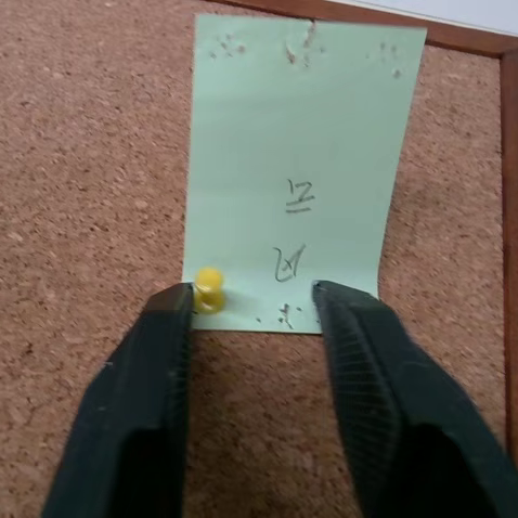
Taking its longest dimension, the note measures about 2.8 in.
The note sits 3.8 in from the camera.
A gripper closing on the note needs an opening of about 1.9 in.
